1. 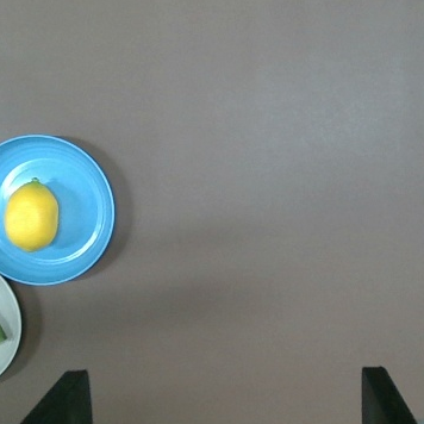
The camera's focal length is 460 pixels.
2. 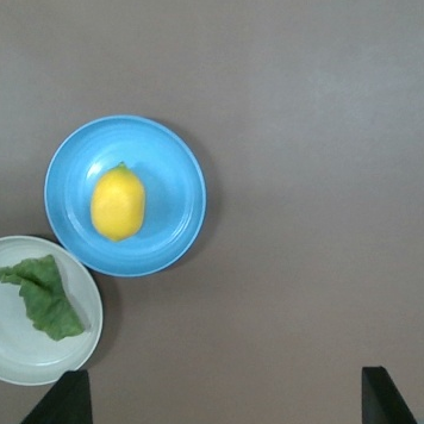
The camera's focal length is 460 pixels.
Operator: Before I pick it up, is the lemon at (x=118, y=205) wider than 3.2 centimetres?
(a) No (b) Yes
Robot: (b) Yes
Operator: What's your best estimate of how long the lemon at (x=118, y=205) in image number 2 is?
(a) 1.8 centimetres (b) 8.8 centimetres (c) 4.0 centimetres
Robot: (b) 8.8 centimetres
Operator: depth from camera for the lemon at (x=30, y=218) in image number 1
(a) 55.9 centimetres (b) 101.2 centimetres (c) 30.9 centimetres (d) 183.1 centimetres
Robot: (a) 55.9 centimetres
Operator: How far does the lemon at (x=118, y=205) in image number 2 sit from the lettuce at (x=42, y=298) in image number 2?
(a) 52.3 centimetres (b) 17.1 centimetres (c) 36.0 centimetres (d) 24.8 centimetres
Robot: (b) 17.1 centimetres
